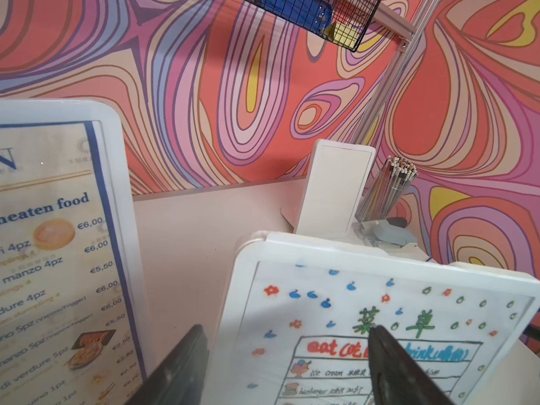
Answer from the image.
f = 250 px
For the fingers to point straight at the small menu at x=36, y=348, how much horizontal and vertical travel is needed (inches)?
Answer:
6.3in left, 2.5in down
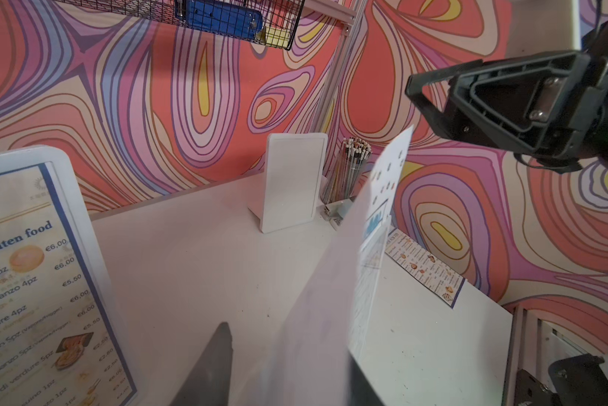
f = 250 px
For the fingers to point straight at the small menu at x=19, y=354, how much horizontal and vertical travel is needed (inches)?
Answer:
7.5in left, 3.8in down
